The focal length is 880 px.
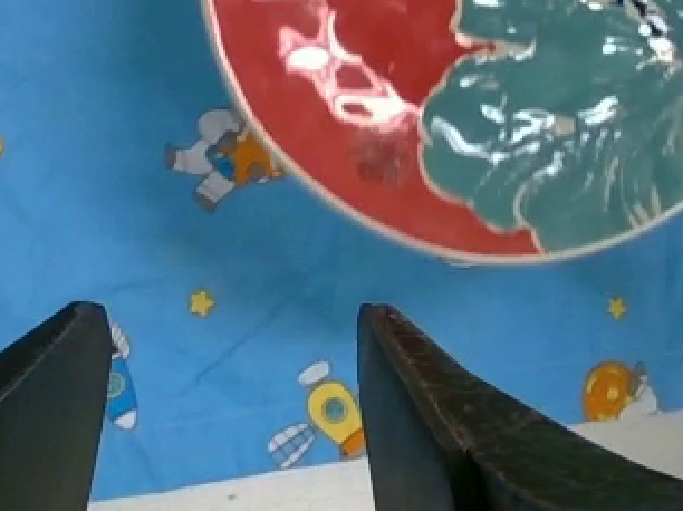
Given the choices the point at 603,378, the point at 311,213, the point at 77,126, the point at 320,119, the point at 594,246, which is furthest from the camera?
the point at 603,378

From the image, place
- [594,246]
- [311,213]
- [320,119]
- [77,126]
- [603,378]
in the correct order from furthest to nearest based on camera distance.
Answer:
[603,378]
[311,213]
[77,126]
[594,246]
[320,119]

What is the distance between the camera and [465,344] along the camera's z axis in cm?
42.8

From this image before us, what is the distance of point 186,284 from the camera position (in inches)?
15.04

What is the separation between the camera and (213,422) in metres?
0.384

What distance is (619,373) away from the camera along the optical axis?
0.456 m

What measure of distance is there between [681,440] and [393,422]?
40.2 centimetres

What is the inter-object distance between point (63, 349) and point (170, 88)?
28.2 cm

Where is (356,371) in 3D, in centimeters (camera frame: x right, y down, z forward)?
(0.6, 5.3, 40.8)

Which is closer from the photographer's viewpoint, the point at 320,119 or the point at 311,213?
the point at 320,119

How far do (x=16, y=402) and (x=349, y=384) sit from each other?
31.6cm

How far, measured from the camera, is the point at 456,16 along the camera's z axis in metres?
0.297

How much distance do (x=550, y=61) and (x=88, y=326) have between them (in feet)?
0.723

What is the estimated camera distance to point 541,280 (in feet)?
1.454

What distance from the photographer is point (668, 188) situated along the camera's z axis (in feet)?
1.014

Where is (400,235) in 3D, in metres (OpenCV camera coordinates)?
(0.018, -0.007, 0.285)

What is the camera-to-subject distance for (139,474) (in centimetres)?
37.2

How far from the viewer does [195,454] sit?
15.00 inches

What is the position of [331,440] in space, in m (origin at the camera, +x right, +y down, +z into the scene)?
(-0.005, 0.084, 0.403)

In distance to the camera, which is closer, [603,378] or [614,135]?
[614,135]

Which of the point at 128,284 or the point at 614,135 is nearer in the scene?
the point at 614,135

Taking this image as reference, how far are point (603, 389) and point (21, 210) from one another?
295mm

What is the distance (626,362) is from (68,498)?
383 millimetres
